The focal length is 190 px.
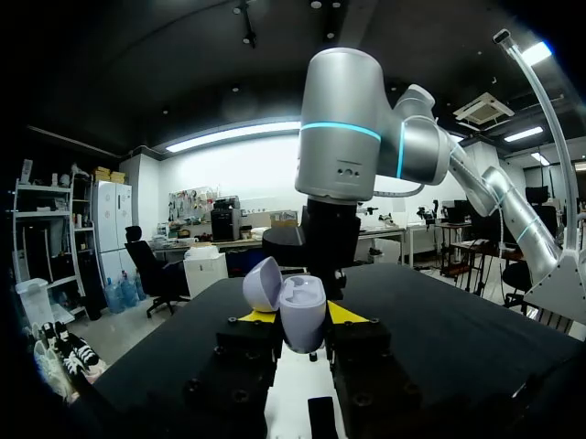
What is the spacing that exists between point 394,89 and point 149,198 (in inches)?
193.20

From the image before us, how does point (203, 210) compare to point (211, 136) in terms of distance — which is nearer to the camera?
point (211, 136)

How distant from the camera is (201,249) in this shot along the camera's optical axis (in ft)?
6.58

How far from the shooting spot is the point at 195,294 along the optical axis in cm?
194.3

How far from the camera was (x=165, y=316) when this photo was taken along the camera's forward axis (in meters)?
1.65

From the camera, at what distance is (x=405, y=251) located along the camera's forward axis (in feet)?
9.46

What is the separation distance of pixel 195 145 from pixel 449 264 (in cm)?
473.8

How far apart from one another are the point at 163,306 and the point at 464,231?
4.82m

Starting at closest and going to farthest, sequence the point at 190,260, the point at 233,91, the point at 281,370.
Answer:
the point at 281,370 < the point at 190,260 < the point at 233,91

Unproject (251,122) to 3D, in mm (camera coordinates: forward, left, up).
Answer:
(2740, 909, 1790)

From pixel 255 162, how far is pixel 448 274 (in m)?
3.58

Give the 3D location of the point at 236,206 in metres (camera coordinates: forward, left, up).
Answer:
(2.783, 1.056, 0.367)

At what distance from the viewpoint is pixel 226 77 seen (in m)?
2.08

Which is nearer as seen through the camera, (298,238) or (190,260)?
(298,238)

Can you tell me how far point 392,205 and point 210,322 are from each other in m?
3.20

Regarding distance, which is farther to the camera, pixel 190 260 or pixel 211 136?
pixel 211 136

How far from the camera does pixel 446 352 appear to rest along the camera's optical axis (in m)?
0.17

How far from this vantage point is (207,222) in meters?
3.01

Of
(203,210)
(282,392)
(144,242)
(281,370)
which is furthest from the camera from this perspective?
(203,210)

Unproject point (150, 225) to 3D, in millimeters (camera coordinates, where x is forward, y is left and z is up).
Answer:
(2735, 2895, 93)

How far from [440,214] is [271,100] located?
3.62m

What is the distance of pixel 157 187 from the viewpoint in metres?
3.02

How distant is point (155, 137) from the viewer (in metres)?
2.50
